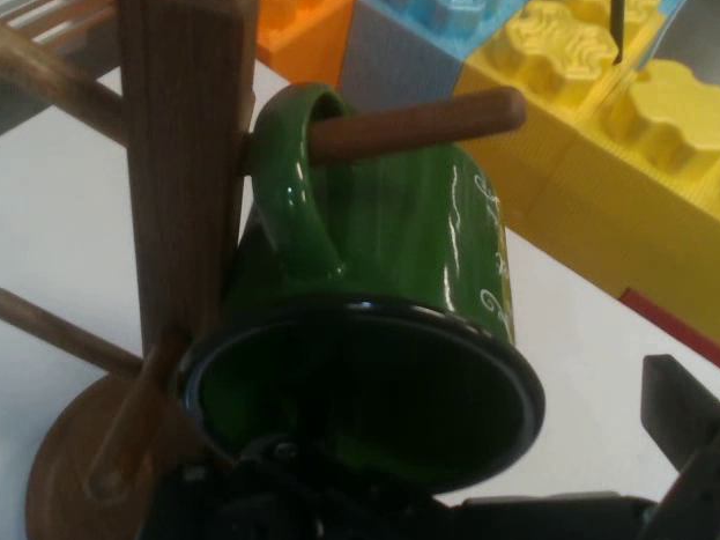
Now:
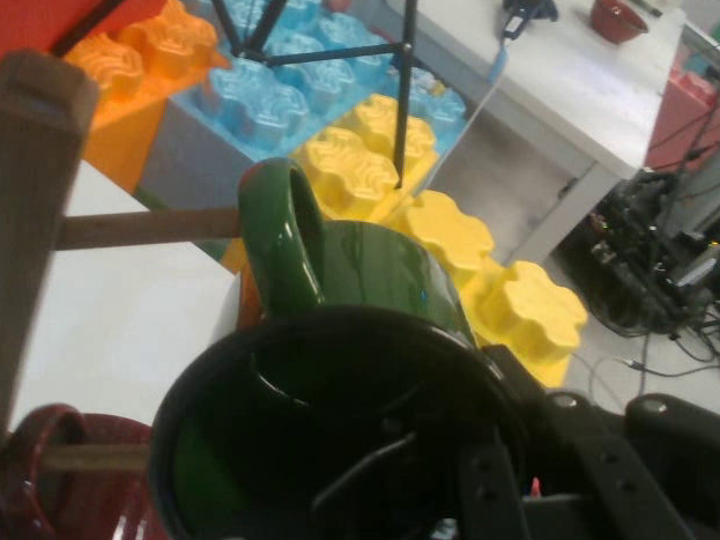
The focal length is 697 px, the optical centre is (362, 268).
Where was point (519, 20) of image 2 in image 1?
out of view
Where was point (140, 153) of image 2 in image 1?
[333, 61]
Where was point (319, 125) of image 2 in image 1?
[520, 1]
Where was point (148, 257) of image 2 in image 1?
hidden
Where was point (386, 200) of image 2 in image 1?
[604, 78]
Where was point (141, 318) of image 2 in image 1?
hidden
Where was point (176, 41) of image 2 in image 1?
out of view
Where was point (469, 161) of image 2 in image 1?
[698, 21]
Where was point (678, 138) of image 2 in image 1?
out of view
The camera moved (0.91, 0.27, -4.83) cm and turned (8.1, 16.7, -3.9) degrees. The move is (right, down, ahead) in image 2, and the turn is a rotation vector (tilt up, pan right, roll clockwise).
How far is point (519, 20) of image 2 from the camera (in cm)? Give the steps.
Same point in image 1: out of view, so can't triangulate
Depth by eye: about 146.9 cm
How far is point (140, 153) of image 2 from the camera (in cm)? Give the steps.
Same point in image 1: (333, 61)
Lens distortion: small
Without the rotation = (333, 61) rotated by (-8.1, -16.7, 3.9) degrees = (137, 149)
Disparity in y = 149 - 153 = -4 px, too small to triangulate
Depth by eye: about 100.0 cm
